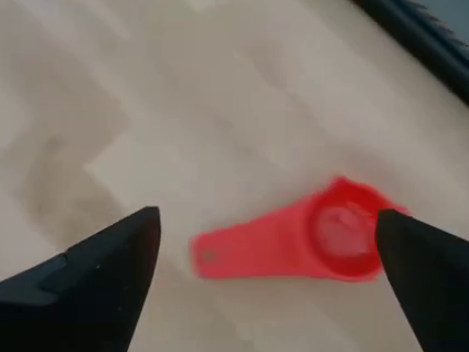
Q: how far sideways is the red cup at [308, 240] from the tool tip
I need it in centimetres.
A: The lateral move that lines the hand up with the red cup at [308, 240] is 4 cm to the right.
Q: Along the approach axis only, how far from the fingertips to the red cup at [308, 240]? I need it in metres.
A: The approach-axis offset between the TCP and the red cup at [308, 240] is 0.10 m.
